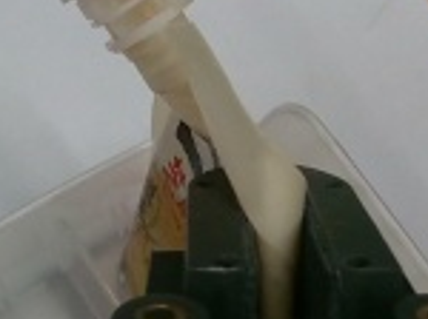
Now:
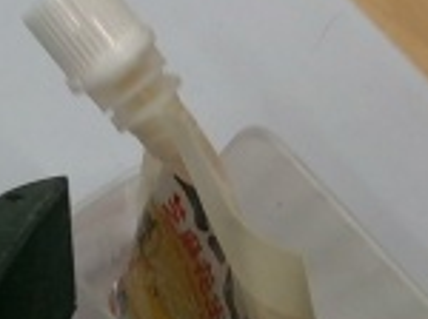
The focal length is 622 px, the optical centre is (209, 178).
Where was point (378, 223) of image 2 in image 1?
[414, 224]
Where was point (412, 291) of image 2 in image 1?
out of view
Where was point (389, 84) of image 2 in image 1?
out of view
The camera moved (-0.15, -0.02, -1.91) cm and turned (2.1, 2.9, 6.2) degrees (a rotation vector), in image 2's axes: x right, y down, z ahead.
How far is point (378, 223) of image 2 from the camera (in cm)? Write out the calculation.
Same point in image 1: (414, 224)
Lens distortion: small
Without the rotation = (414, 224) rotated by (-2.1, -2.9, -6.2) degrees = (385, 226)
Disparity in x = 385 - 378 = 7 px, too small to triangulate
Depth ≈ 28.7 cm
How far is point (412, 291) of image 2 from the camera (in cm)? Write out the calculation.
Same point in image 1: out of view, so can't triangulate
Depth ≈ 17.9 cm
